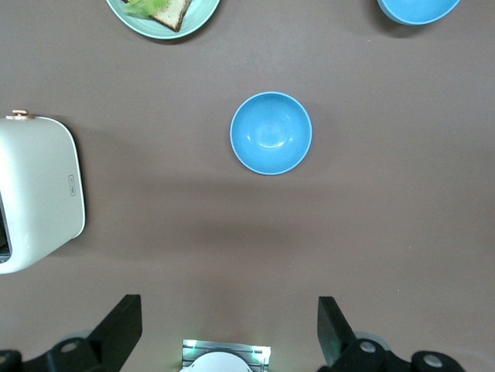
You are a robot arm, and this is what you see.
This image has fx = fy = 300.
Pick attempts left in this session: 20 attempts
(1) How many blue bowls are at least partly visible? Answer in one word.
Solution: Two
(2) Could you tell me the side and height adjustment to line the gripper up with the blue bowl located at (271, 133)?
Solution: 4.9cm right and 12.8cm up
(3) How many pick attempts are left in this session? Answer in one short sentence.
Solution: There are 20 attempts left.
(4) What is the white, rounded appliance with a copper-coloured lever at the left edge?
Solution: A toaster
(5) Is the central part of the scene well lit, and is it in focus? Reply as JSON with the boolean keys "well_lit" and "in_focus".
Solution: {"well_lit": true, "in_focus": true}
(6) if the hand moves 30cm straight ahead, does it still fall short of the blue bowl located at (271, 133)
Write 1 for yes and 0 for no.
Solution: 1
